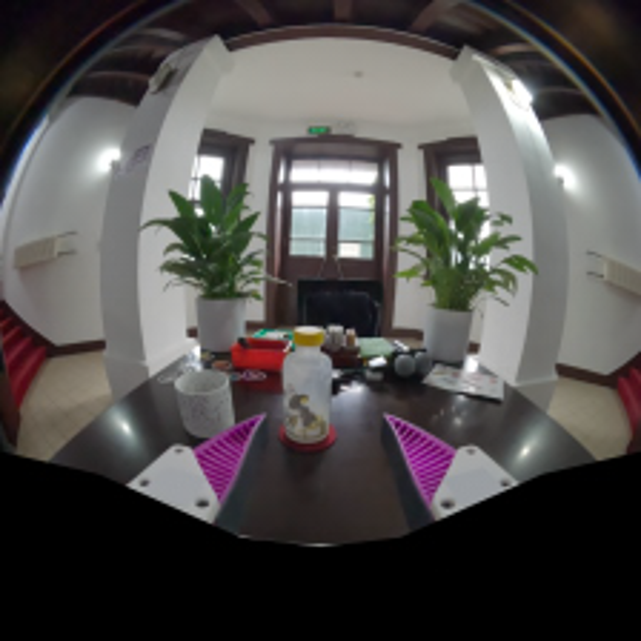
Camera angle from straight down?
78 deg
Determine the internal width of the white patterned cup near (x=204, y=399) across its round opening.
84 millimetres
